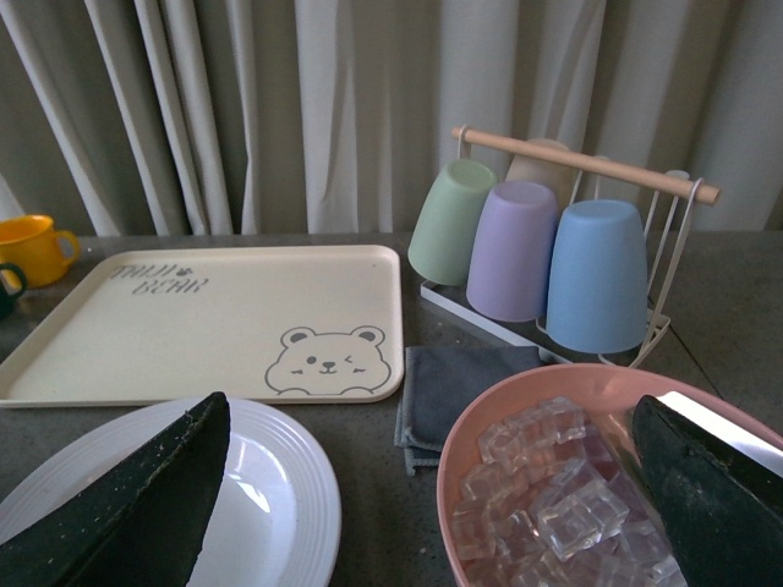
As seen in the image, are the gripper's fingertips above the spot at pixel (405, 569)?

Yes.

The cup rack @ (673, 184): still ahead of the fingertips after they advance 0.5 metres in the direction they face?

no

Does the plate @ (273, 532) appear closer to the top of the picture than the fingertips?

No.

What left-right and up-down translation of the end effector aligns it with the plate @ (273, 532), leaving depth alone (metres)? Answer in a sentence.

For a straight-on approach to the plate @ (273, 532), shift the end effector 0.085 metres left and 0.217 metres down.

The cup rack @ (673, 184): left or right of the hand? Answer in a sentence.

With respect to the fingers, the cup rack @ (673, 184) is located on the right.

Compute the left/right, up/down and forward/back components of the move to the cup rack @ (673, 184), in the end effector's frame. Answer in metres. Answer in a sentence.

Using the gripper's own axes, the move from the fingertips to the cup rack @ (673, 184) is 0.206 metres right, 0.039 metres down and 0.289 metres forward.

